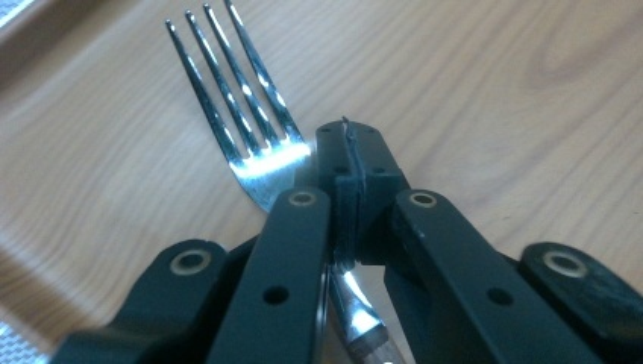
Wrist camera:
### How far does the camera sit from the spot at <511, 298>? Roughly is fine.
2 in.

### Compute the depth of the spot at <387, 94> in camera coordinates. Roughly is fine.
4 in.

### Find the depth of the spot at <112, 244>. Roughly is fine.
4 in.

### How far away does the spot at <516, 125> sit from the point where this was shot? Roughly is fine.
5 in.

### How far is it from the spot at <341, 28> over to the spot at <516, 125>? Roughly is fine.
3 in.

